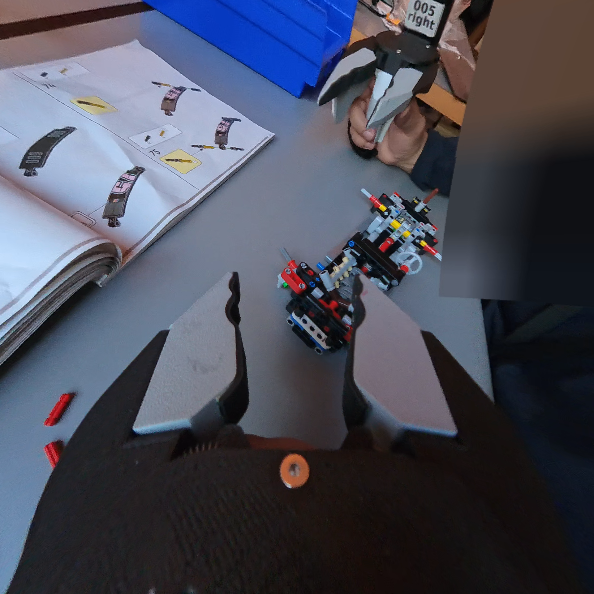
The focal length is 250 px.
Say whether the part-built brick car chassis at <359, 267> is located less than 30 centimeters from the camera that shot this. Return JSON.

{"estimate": true}

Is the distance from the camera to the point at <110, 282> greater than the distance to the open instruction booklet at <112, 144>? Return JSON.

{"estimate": false}

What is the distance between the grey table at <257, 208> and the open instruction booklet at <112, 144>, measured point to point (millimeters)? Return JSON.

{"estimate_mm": 135}

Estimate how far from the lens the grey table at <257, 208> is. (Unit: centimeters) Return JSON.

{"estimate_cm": 25.5}

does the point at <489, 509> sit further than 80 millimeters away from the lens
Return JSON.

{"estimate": false}

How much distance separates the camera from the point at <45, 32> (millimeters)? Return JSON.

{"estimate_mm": 263}

